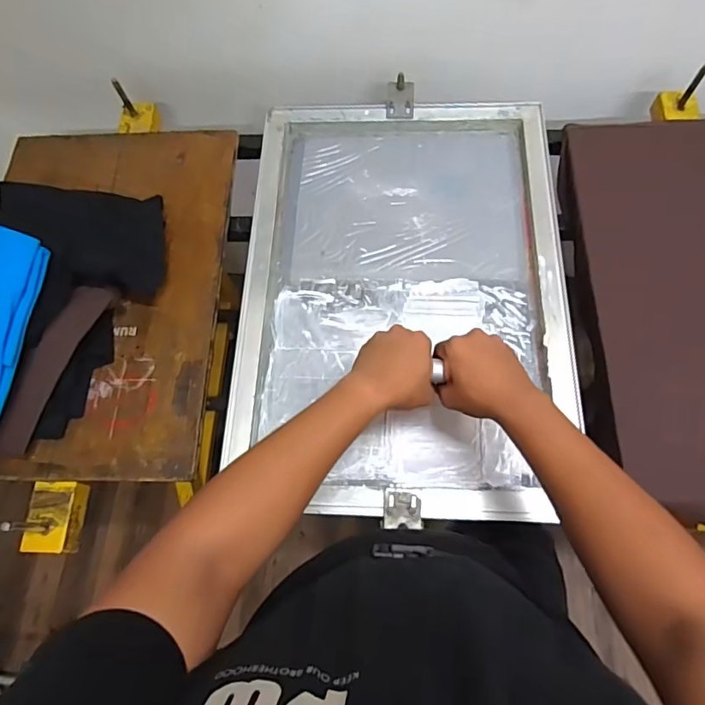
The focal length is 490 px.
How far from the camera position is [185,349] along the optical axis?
0.73 m

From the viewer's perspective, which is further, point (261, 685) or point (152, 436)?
point (152, 436)

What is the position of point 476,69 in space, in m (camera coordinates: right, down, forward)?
(0.272, -0.623, 1.073)

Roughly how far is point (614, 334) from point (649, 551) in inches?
15.51

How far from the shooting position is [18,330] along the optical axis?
1.993 ft

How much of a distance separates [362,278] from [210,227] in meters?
0.27

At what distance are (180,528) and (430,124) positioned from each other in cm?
73.3

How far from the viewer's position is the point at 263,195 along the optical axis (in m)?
0.78

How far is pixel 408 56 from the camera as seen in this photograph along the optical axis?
1.11 metres

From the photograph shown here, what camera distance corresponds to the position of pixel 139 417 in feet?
2.30

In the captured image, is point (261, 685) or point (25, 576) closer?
point (261, 685)

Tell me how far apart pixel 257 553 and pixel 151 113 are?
2.867 feet

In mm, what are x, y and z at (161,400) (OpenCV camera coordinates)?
(-274, 69, 704)

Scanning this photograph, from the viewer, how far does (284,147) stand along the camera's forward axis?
0.85m

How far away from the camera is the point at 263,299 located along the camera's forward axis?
718mm

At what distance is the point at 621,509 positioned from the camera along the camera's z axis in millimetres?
397

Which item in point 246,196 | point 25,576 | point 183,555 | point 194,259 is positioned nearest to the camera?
point 183,555

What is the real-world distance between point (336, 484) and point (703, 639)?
40.3 centimetres

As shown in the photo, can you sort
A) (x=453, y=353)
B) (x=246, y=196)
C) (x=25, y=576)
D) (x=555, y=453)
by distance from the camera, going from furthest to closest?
1. (x=25, y=576)
2. (x=246, y=196)
3. (x=453, y=353)
4. (x=555, y=453)

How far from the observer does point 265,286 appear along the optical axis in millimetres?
723

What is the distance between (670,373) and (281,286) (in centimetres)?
56.8

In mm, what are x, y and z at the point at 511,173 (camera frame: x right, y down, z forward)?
(260, -294, 800)

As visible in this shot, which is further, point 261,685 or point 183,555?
point 183,555
